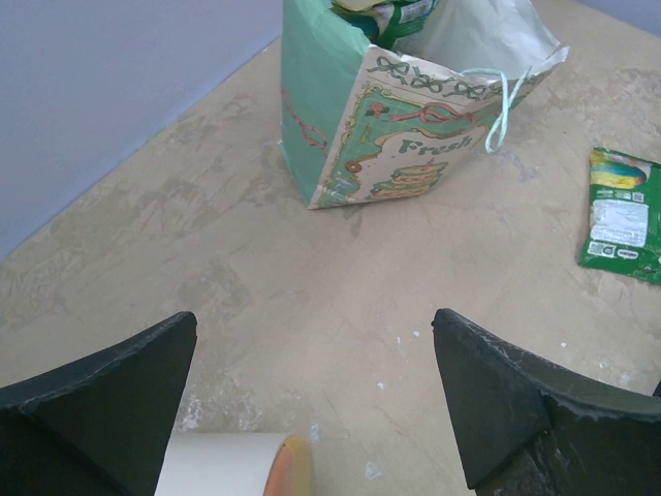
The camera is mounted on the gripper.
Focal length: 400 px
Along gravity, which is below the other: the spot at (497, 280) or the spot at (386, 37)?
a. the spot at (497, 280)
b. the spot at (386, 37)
a.
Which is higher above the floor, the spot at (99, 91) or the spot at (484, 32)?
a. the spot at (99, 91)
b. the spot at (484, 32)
b.
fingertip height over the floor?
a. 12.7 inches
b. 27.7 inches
a.
